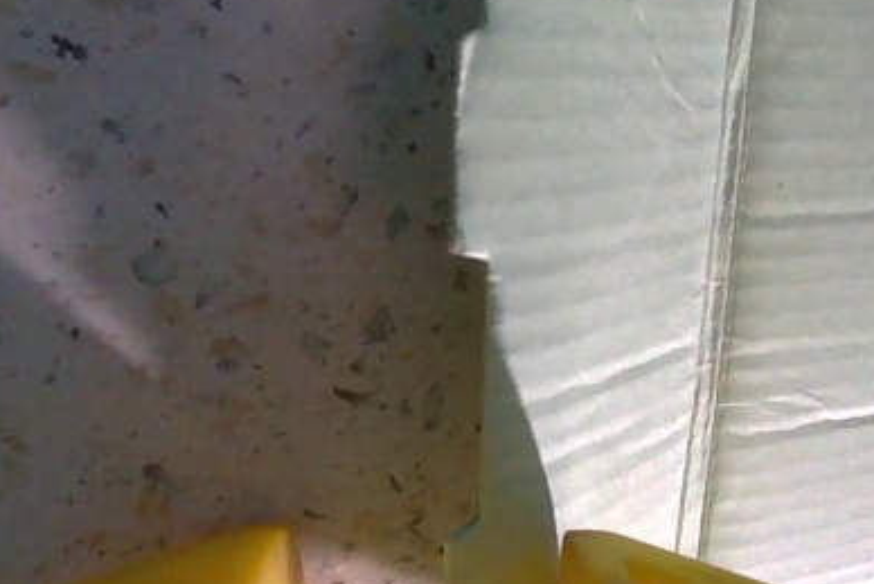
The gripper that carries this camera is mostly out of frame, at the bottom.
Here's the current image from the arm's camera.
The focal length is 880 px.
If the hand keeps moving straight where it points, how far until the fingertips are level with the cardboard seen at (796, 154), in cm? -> 3.4 cm
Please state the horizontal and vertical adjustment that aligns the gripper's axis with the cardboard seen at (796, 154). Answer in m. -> right: 0.045 m / up: 0.035 m
